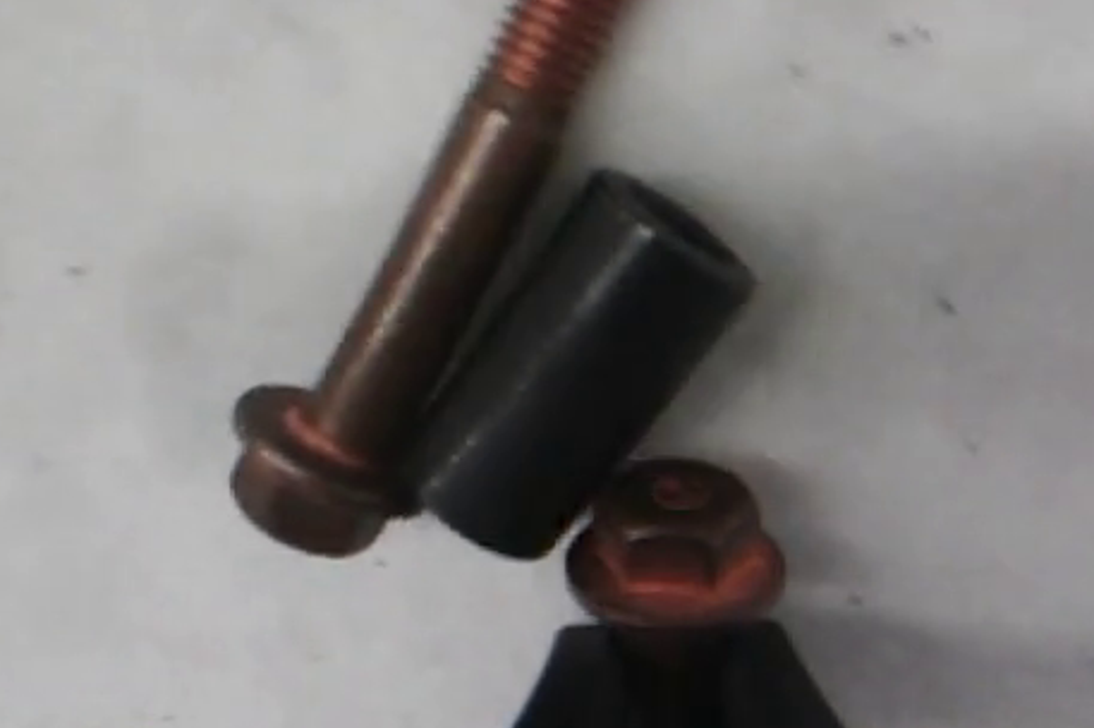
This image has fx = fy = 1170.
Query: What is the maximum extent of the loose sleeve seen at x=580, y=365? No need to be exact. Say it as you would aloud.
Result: Four centimetres
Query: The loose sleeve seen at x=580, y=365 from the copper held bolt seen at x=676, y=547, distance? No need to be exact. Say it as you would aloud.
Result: Two centimetres
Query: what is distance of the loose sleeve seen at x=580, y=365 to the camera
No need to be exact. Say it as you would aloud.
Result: Ten centimetres
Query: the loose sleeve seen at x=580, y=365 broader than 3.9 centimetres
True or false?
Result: False
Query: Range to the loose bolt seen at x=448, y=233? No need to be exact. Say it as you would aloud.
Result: Ten centimetres
